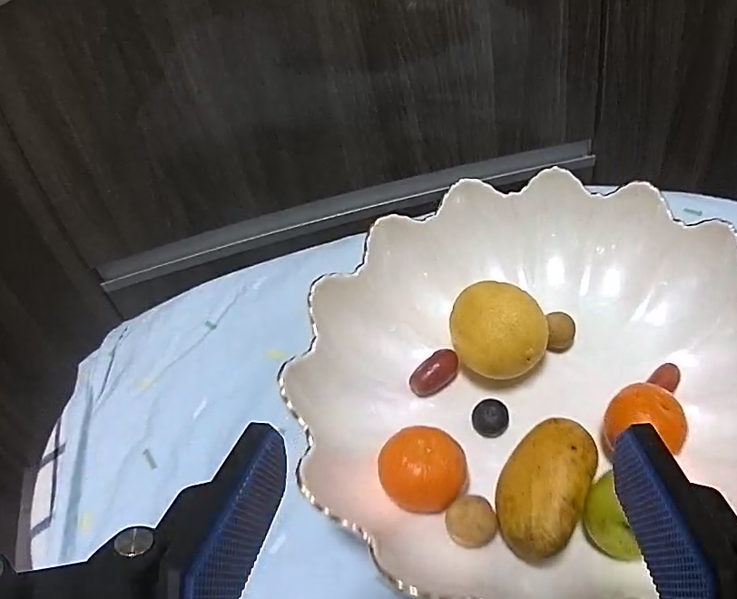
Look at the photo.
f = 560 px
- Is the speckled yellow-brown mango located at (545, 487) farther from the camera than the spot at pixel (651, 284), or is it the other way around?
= spot at pixel (651, 284)
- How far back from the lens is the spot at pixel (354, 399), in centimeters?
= 31.4
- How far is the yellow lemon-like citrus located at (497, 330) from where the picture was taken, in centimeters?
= 29.6
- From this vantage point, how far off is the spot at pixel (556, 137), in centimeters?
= 56.0
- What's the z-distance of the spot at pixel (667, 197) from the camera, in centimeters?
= 40.4
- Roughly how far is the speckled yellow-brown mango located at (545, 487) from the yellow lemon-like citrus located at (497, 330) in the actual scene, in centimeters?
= 9.2
